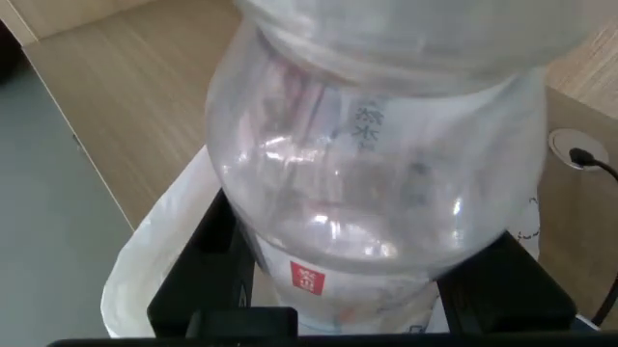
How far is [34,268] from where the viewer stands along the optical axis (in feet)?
2.51
